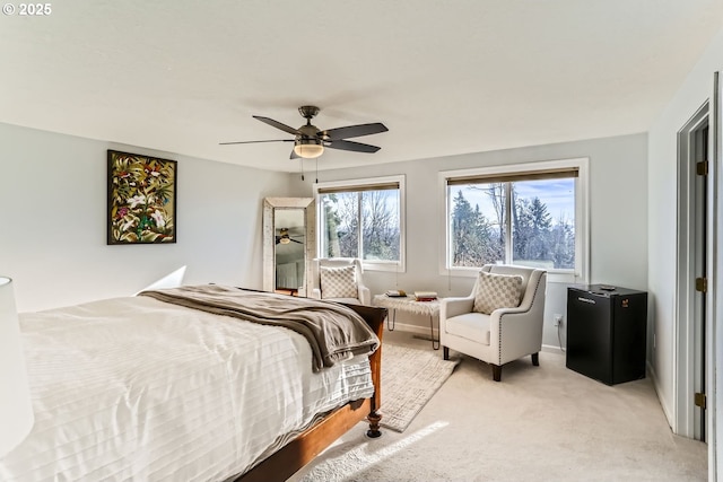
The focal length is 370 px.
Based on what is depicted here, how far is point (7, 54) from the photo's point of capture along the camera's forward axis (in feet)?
6.58

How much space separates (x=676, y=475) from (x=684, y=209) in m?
1.59

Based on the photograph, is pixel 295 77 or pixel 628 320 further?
pixel 628 320

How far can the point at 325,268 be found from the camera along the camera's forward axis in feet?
16.5

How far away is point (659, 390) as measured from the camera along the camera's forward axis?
298 cm

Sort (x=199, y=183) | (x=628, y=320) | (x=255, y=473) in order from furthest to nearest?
(x=199, y=183), (x=628, y=320), (x=255, y=473)

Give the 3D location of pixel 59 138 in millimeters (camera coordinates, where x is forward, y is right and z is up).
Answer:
(3529, -2845, 968)

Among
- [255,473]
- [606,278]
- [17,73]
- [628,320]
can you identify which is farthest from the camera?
[606,278]

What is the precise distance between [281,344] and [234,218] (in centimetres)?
381

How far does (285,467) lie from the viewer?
173cm

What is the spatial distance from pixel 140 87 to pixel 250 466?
7.78ft

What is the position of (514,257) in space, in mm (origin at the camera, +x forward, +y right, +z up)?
(4398, 1796, -199)

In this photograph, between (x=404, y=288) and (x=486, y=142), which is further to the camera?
(x=404, y=288)

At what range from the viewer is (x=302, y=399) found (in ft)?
5.92

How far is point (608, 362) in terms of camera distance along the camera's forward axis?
3.20m

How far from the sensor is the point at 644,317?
3318mm

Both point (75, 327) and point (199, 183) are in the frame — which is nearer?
point (75, 327)

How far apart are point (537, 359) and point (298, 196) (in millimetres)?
4059

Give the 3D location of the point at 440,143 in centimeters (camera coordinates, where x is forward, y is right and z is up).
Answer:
(408, 85, 106)

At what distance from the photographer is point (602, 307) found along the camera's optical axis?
3.23 metres

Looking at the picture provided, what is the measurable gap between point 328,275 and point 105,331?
3.13 m

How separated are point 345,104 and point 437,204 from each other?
92.1 inches

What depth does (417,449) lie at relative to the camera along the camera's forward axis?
2.30 meters
